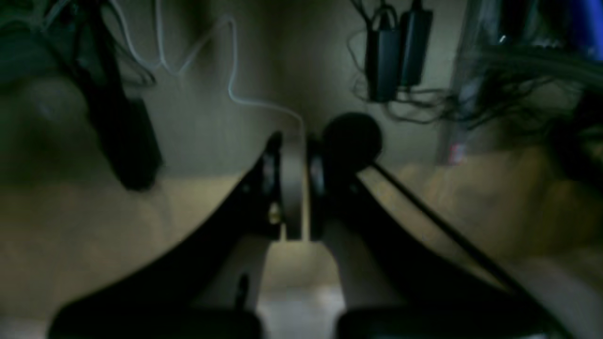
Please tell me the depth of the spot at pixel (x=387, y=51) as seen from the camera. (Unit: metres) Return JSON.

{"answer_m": 0.391}

